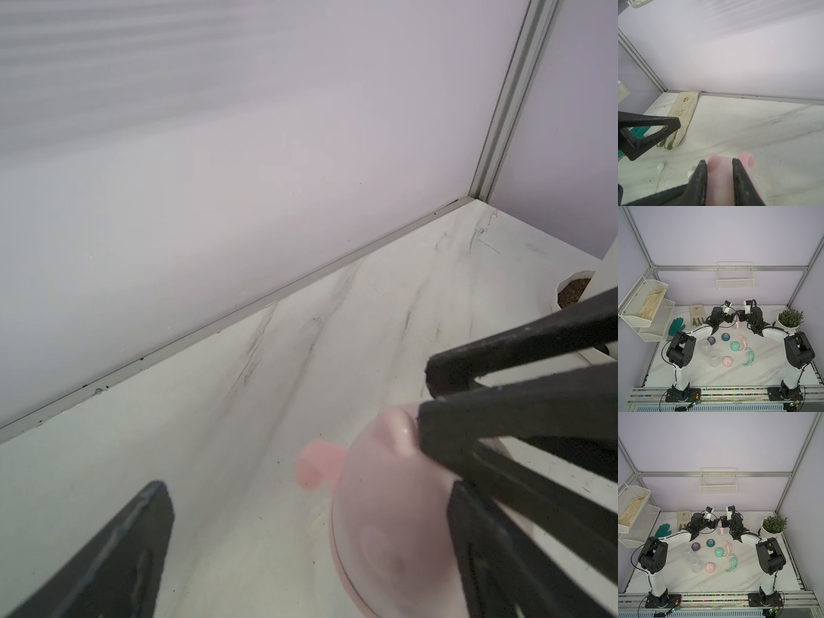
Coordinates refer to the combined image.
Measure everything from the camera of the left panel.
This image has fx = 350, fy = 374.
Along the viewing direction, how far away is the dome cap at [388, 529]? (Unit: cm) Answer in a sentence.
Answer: Relative to the camera, the dome cap at [388, 529] sits at a depth of 10.7 centimeters.
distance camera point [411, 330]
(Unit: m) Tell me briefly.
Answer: Looking through the camera, point [411, 330] is about 0.394 meters away.
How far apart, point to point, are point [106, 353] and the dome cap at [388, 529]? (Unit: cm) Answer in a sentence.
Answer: The straight-line distance between point [106, 353] and the dome cap at [388, 529] is 34.1 centimeters.
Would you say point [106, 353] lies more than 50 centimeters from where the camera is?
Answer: No.
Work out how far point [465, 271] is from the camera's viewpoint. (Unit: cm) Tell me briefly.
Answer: Point [465, 271] has a depth from the camera of 46.4 centimeters.
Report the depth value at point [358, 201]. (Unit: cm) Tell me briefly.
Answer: The distance from the camera to point [358, 201] is 46.7 centimeters.
